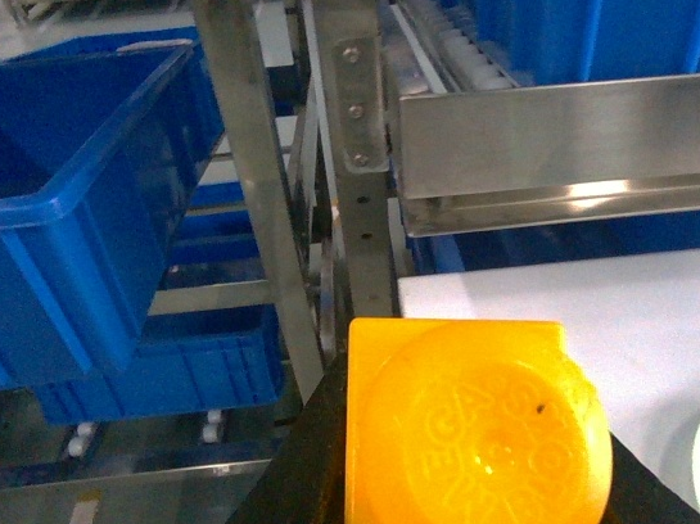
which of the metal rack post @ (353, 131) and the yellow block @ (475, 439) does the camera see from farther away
The metal rack post

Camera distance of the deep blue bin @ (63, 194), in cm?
35.8 cm

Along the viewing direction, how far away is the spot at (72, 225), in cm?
36.9 cm

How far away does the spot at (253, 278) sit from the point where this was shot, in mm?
599 mm

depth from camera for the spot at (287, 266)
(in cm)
56.2 cm

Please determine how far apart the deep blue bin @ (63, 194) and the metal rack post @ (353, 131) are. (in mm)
221 mm

